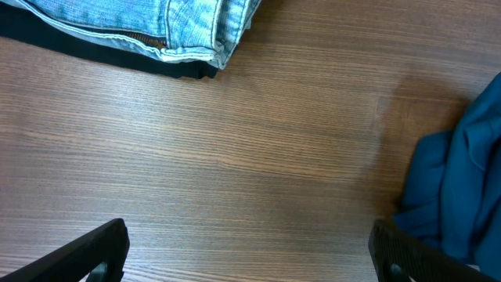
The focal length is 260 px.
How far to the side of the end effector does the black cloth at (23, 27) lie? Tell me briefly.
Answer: Maybe 21.2 centimeters left.
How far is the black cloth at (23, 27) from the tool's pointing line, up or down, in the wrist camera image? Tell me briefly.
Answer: 6.4 centimeters up in the tool frame.
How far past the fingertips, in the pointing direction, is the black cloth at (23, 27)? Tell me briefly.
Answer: Close to 18.8 centimeters.
